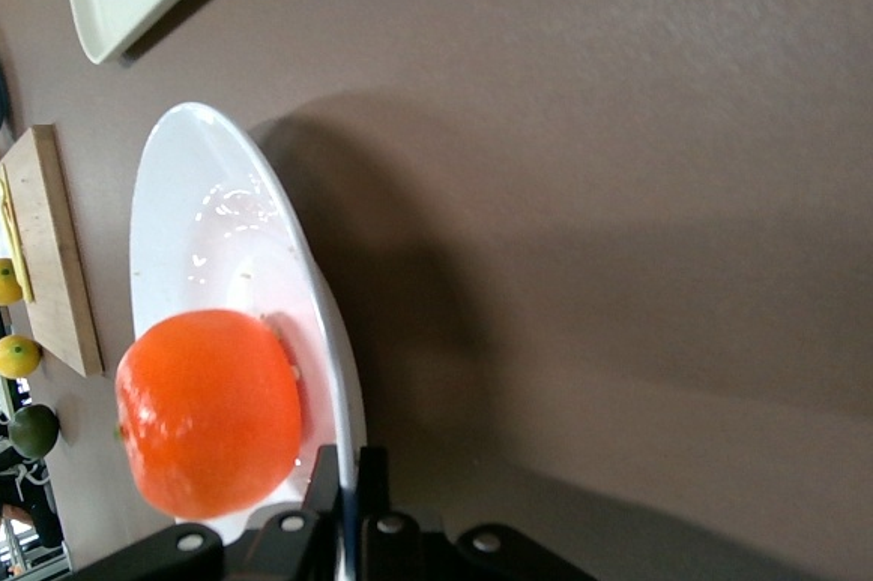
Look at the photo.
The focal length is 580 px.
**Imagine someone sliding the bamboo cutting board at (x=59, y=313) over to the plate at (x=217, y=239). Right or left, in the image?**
right

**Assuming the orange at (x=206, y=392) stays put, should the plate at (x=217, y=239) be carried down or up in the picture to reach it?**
down

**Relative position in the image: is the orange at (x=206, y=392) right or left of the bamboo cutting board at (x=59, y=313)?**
right

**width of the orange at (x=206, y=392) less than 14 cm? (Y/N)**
Y.

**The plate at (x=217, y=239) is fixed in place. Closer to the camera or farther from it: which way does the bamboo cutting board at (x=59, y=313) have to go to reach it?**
closer

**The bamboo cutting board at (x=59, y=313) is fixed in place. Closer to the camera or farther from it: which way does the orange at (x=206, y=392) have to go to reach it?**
farther

